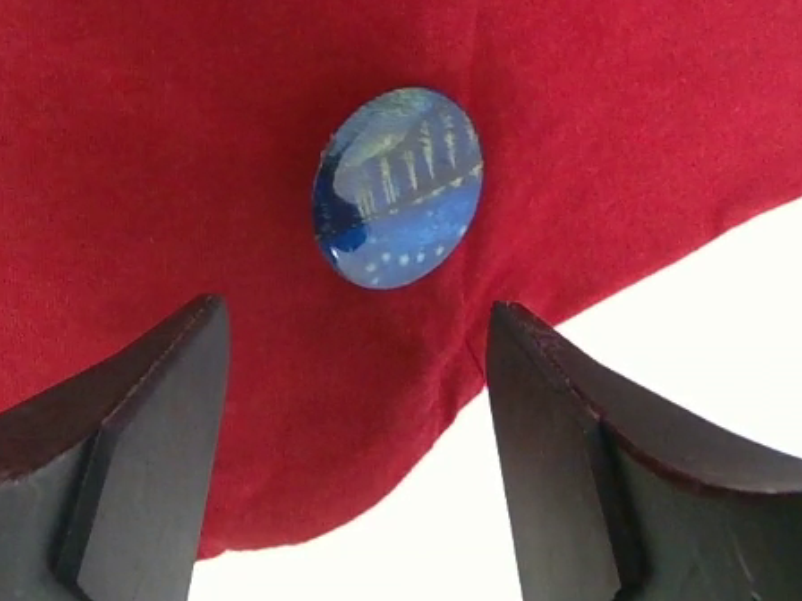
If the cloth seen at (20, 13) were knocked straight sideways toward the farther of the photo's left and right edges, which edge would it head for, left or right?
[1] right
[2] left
1
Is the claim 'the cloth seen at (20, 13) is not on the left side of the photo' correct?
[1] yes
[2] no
2
